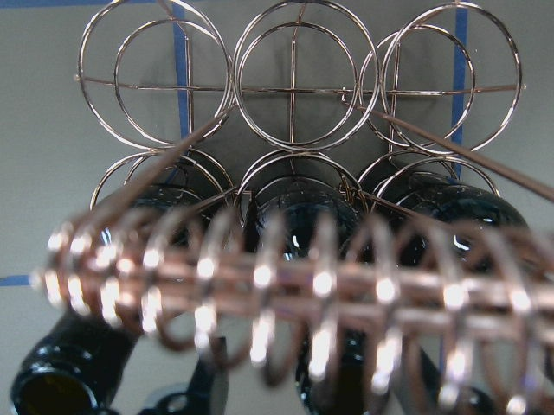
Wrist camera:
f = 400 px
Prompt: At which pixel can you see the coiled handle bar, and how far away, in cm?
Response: (286, 290), 11.4 cm

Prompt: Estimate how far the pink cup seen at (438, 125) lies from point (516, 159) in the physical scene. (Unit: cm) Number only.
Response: Can't see any pink cup

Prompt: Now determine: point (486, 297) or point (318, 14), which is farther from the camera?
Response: point (318, 14)

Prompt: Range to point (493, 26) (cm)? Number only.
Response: 33.4

